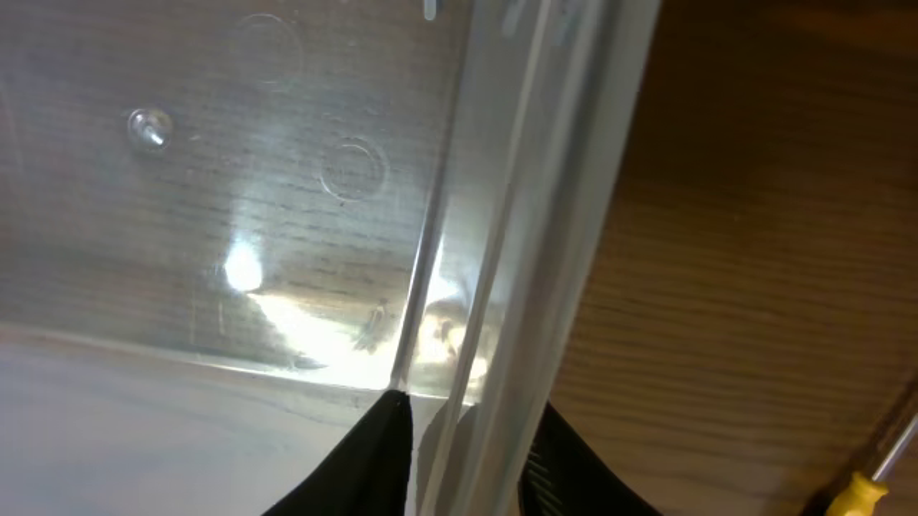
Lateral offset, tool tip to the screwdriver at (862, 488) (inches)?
right: 6.3 inches
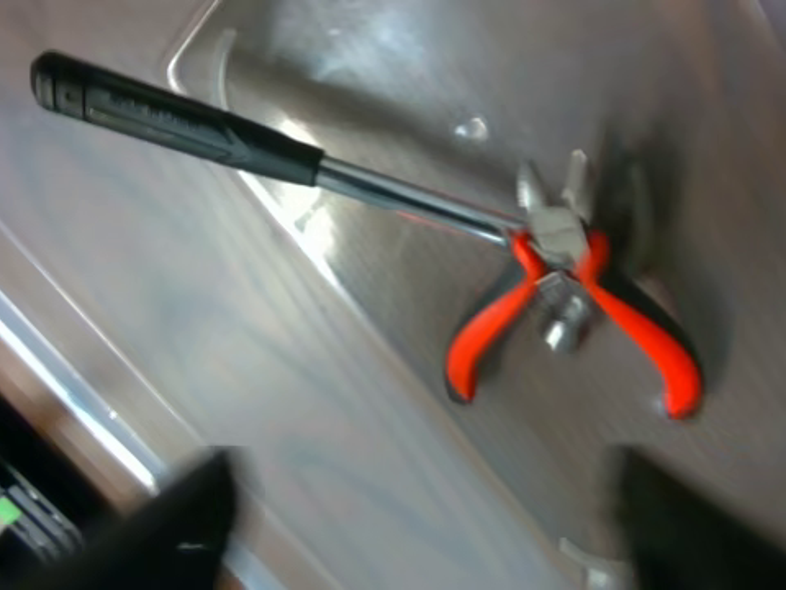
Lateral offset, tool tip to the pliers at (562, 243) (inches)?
right: 1.6 inches
